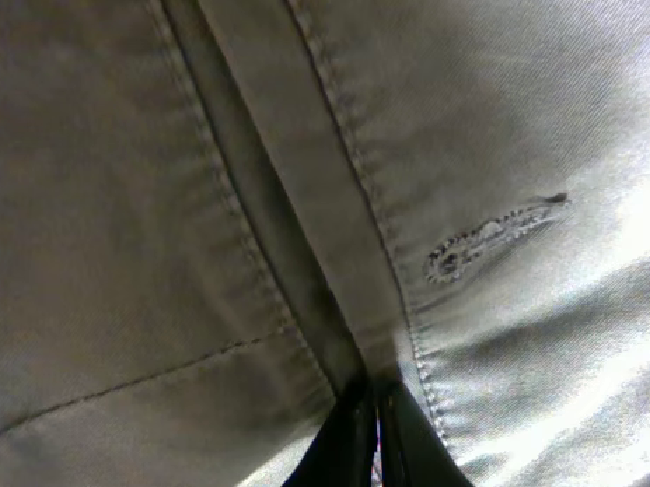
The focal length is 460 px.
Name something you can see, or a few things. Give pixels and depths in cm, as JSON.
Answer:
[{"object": "buttonhole", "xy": [493, 235], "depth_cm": 7.8}]

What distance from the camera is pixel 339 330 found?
87 mm

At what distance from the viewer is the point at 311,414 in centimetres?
9.3

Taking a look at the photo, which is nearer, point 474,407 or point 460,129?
point 460,129

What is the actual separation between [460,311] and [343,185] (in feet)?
0.108

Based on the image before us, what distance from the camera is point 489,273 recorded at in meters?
0.081

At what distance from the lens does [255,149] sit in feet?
0.252

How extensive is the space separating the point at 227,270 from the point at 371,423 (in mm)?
38

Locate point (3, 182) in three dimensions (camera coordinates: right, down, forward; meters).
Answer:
(-0.050, -0.010, 0.077)

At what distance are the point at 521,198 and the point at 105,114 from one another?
69mm

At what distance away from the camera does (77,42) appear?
0.071 m

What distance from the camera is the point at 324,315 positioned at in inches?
3.38

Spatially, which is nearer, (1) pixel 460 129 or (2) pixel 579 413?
(1) pixel 460 129

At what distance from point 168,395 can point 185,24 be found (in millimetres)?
65

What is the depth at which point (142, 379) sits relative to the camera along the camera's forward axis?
0.290 ft

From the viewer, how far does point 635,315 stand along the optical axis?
8.5 centimetres

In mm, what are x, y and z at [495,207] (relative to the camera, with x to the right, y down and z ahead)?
(30, -6, 76)
